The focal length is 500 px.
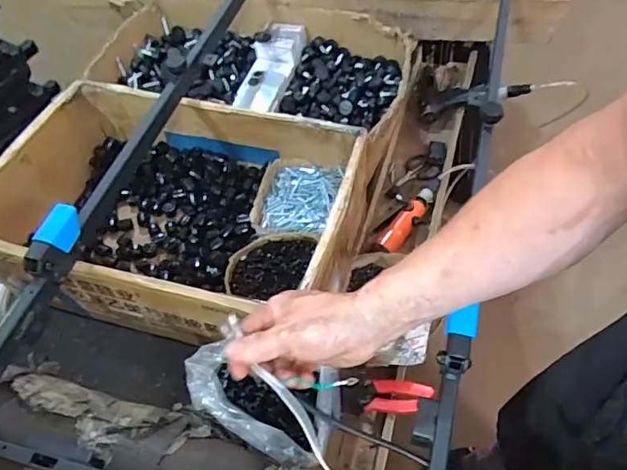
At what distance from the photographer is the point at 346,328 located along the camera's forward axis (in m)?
0.436

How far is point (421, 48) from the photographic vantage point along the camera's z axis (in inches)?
44.80

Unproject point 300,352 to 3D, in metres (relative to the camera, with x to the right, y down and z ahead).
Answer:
(-0.012, 0.107, 0.448)

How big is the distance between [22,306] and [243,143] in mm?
445

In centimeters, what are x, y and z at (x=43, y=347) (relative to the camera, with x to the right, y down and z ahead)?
(-41.4, 17.4, 78.8)

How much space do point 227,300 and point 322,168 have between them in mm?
332

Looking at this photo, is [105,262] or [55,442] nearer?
[55,442]

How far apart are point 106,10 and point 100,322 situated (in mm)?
764

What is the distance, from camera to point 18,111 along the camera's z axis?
155.8 cm

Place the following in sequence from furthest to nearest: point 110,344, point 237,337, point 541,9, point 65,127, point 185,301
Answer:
point 541,9
point 65,127
point 110,344
point 185,301
point 237,337

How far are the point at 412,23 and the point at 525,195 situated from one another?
31.21 inches

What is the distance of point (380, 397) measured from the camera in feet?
2.304

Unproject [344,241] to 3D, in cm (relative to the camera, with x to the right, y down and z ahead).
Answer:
(4.5, 0.9, 70.6)

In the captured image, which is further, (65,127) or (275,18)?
(275,18)

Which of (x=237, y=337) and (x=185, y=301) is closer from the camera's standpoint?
(x=237, y=337)

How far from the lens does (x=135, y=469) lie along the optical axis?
0.493m

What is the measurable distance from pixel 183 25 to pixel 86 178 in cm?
46.4

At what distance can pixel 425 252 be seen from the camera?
436mm

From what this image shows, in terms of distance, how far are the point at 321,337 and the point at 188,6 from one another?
3.180 feet

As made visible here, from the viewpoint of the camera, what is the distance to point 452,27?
1.080 m

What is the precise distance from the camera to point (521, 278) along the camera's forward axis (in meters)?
0.424

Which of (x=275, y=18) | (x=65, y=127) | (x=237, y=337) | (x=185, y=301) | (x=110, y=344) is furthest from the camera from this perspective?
(x=275, y=18)

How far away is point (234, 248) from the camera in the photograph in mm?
831
